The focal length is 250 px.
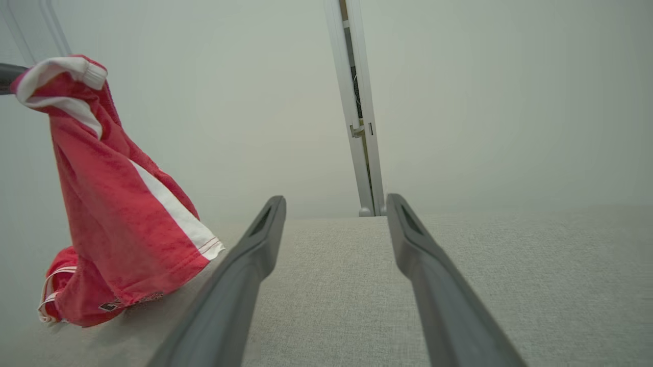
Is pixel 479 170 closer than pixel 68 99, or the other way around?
pixel 68 99

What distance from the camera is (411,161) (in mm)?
700

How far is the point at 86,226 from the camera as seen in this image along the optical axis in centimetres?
22.5

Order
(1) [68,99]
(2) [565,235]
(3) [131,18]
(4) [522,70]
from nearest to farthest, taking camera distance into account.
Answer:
1. (1) [68,99]
2. (2) [565,235]
3. (4) [522,70]
4. (3) [131,18]

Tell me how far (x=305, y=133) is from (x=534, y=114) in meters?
0.578

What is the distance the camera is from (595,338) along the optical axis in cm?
20.1

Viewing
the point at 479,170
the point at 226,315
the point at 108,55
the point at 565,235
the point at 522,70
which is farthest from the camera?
the point at 108,55

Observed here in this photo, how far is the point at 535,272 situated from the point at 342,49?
1.998 ft

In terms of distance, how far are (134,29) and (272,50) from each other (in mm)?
493

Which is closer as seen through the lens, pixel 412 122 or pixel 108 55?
pixel 412 122

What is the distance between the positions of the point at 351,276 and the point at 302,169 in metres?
0.512

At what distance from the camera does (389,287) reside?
0.990 ft

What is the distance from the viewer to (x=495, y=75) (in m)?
0.573

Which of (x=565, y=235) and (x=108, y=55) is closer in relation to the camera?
(x=565, y=235)

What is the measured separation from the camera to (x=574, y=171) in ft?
1.951

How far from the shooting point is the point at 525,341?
21.5 cm

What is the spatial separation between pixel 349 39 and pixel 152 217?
61.6 centimetres

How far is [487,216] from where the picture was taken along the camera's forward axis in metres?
0.407

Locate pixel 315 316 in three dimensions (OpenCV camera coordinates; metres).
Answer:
(-0.013, 0.153, 0.285)

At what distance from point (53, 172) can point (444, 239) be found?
1224mm

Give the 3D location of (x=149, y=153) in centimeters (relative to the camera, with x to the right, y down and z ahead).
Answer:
(-68.5, -11.1, 95.9)

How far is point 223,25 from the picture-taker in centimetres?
70.2

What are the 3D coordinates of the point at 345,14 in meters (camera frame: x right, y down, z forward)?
(0.046, -0.417, 0.618)
